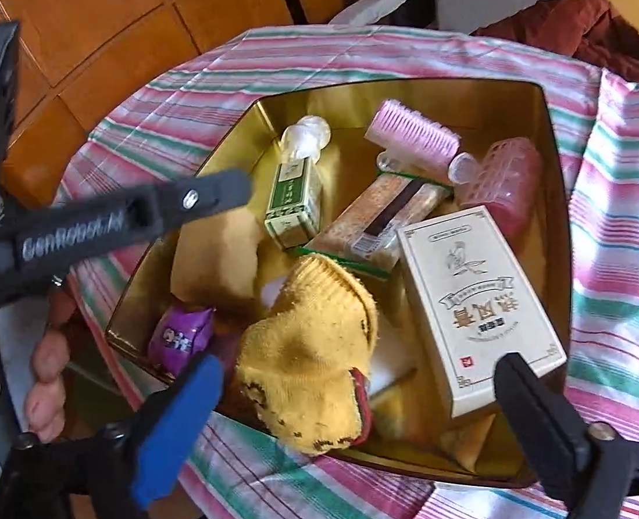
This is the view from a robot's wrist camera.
Tell me the distance from the camera to the spot at (140, 83). (Unit: millimetres) About 764mm.
Locate a cream box with one point. (475, 305)
At which pixel can you see the purple candy, and how far away, in millimetres? (180, 335), 223mm
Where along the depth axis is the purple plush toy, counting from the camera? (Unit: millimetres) Purple plush toy not found.
Tell me which of the spot at (529, 165) and the gold tin at (557, 172) sits nearer to the lens. The gold tin at (557, 172).
Determine whether the spot at (182, 447) or the spot at (624, 243) is closer to the camera. The spot at (182, 447).
